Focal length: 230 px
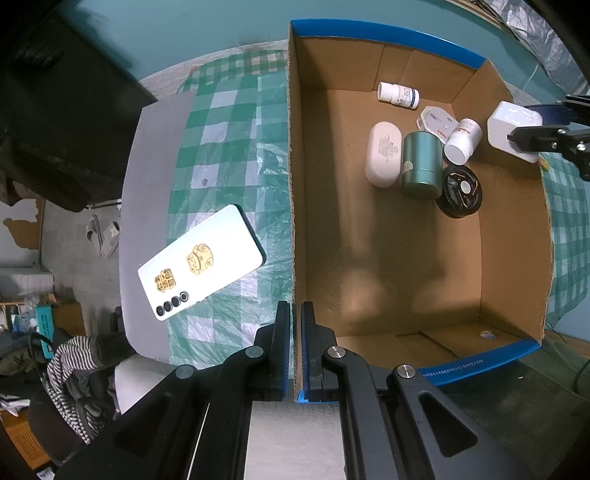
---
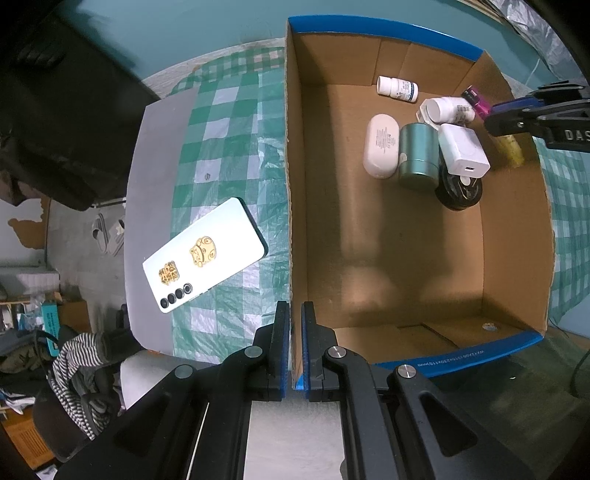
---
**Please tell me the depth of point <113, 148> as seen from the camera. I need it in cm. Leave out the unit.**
59.3

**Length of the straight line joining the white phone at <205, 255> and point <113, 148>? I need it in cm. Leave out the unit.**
78.5

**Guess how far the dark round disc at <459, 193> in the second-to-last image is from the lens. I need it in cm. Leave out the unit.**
18.7

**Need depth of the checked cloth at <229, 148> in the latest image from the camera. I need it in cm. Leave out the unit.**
24.9

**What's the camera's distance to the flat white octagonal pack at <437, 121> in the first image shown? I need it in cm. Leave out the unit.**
20.0

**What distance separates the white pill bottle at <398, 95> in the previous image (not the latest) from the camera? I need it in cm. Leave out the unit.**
20.6

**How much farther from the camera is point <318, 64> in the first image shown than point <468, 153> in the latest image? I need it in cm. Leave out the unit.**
3.3

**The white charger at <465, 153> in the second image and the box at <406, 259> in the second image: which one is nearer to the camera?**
white charger

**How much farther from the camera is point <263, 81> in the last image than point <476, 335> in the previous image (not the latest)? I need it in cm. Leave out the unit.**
7.7

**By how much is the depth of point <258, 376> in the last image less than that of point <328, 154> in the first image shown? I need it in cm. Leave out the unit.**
16.1

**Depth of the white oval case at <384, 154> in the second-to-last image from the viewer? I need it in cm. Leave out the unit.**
19.9

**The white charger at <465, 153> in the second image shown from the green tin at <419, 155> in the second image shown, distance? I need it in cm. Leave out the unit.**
5.1

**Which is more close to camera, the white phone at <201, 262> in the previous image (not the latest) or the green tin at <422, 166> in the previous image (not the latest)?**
green tin

